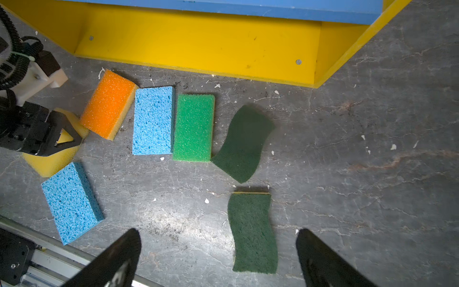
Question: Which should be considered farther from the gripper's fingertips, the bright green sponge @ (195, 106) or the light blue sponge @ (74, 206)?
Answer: The light blue sponge.

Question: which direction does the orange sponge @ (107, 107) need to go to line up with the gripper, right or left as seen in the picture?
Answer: Right.

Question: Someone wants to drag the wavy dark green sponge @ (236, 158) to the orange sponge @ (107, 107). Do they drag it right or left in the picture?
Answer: Left.

